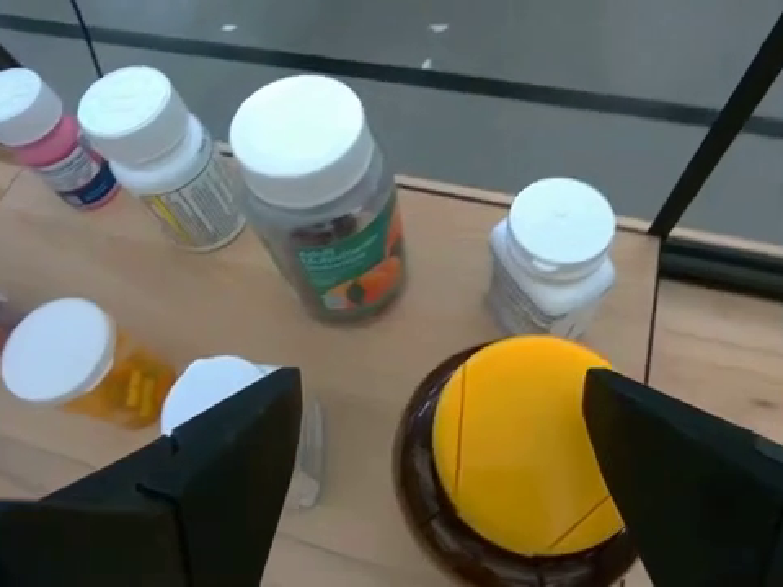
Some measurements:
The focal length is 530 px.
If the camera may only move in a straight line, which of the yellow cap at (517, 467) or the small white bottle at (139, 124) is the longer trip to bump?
the small white bottle

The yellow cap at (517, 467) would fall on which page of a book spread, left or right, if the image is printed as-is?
right

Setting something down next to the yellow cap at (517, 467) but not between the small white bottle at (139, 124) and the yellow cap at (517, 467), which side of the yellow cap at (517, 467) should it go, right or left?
right

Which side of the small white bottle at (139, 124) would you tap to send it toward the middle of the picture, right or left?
left

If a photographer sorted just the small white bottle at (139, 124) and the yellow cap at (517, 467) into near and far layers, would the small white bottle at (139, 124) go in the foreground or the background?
the background

